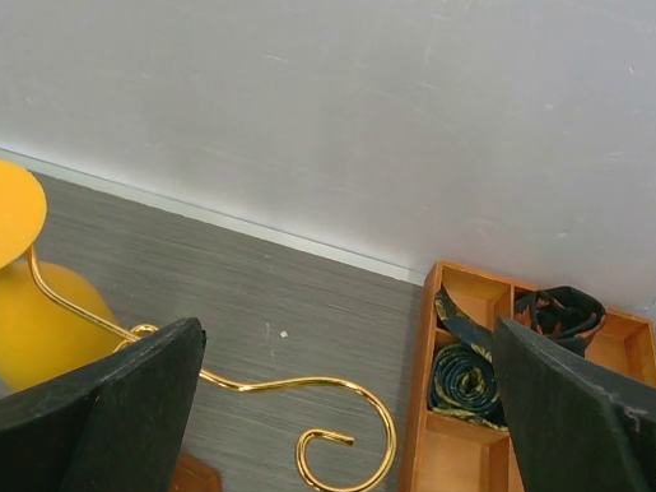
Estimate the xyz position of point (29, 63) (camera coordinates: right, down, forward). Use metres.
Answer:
(-0.282, -0.173, 0.492)

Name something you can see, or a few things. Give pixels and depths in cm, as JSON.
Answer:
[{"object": "brown compartmented tray", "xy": [461, 468], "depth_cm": 46.4}]

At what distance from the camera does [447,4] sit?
0.35m

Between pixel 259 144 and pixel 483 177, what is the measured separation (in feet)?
0.72

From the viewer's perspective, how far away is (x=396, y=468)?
0.46 metres

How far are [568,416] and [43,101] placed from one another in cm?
58.0

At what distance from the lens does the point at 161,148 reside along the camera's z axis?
0.54 m

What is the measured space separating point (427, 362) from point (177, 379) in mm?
377

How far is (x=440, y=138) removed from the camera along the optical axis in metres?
0.44

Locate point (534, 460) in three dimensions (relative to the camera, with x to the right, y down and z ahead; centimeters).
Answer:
(4.8, 5.0, 11.1)

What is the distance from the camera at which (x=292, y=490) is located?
435 mm

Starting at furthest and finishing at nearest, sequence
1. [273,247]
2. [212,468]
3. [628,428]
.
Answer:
[273,247] → [212,468] → [628,428]

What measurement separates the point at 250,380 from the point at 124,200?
0.839ft

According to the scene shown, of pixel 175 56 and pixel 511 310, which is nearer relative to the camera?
pixel 175 56

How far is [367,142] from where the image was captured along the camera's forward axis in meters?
0.47

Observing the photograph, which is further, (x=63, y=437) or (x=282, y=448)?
(x=282, y=448)

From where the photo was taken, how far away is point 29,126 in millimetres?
566

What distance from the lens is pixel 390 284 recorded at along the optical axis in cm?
57.2
